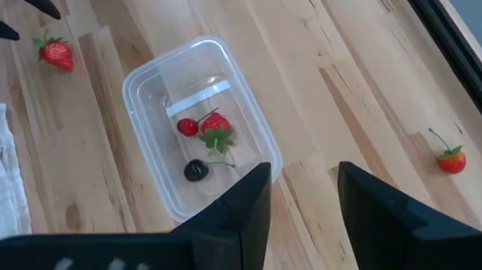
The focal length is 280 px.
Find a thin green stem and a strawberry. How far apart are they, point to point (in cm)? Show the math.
Thin green stem: pixel (430, 130), depth ~ 32.2 cm
Strawberry: pixel (53, 49), depth ~ 34.6 cm
Difference in the image plane ~ 46.2 cm
Depth difference = 34.6 - 32.2 = 2.4 cm
Distance = sqrt(difference in the image plane**2 + depth difference**2) = sqrt(46.2**2 + 2.4**2) = 46.3 cm
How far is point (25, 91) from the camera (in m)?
0.367
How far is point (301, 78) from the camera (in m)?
0.347
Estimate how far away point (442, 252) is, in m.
0.048
